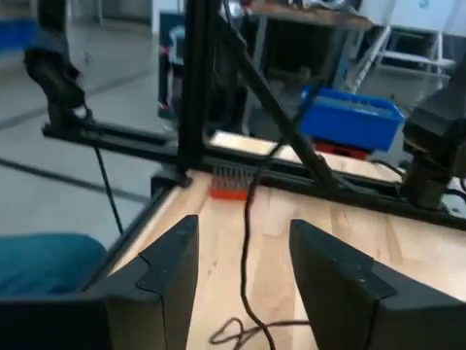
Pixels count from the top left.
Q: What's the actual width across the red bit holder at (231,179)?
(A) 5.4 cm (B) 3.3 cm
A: A
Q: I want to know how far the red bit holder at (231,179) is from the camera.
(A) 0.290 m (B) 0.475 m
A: B
